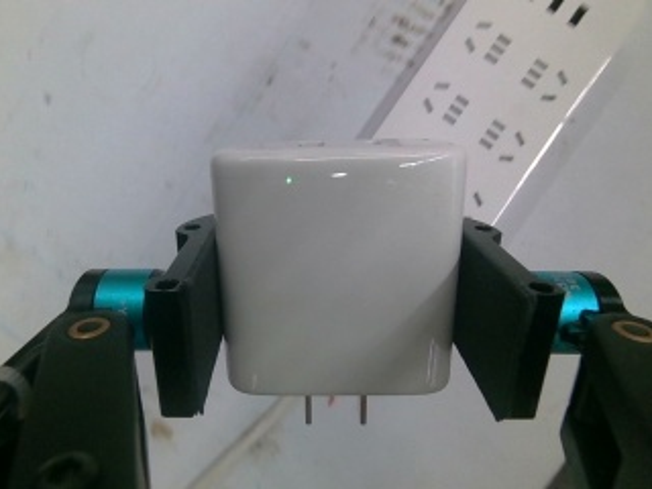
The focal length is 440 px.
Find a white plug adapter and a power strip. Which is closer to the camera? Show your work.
White plug adapter: at (333, 269), depth: about 9.1 cm
Power strip: at (514, 78), depth: about 24.9 cm
Compare the depths: 9.1 < 24.9
Answer: white plug adapter
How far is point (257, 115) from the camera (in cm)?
28.4
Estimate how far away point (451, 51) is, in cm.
25.1
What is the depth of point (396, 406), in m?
0.281
